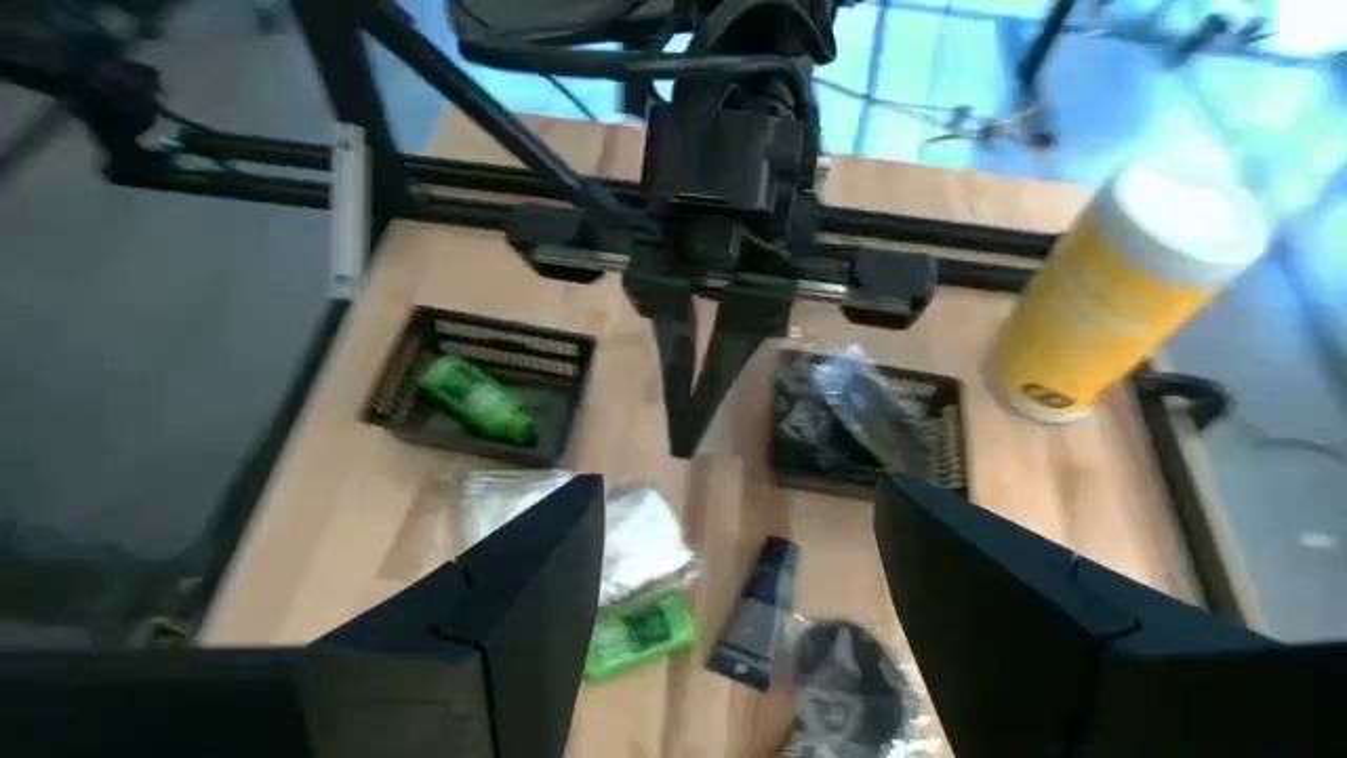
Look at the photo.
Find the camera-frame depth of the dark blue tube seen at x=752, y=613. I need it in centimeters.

47.7 cm

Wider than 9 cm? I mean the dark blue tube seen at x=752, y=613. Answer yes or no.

no

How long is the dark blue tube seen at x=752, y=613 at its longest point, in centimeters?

10.2 cm

